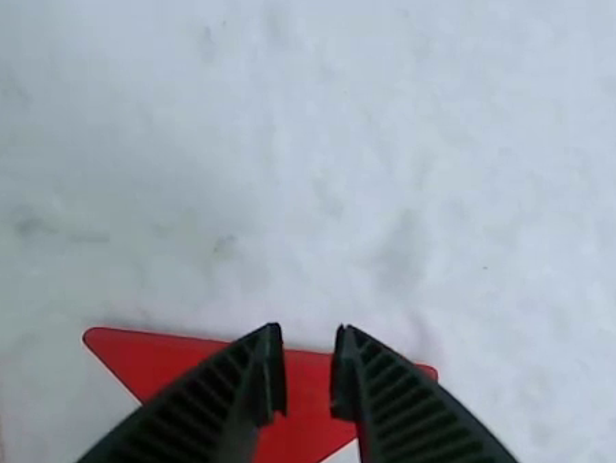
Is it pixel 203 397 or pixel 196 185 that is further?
pixel 196 185

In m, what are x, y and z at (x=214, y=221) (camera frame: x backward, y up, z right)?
(-0.162, 0.003, -0.024)

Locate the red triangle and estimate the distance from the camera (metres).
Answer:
(163, 363), 0.165 metres

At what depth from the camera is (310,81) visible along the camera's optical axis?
0.150 metres

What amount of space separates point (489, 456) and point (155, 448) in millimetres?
50

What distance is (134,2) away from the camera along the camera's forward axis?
151mm

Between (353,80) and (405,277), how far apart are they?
51mm

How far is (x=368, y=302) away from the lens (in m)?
0.163

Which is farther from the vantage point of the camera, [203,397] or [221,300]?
[221,300]

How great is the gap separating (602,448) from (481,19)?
0.387 feet

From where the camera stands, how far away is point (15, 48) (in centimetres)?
15.6

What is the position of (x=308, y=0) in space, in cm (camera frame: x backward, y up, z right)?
(-14.6, 5.3, 0.0)

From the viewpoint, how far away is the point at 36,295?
17.3cm

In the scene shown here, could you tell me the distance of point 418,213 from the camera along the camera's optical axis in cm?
15.5

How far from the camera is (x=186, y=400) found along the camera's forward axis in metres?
0.104

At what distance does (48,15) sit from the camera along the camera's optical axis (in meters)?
0.154

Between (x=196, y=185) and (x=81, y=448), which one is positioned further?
(x=81, y=448)

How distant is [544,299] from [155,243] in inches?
4.05
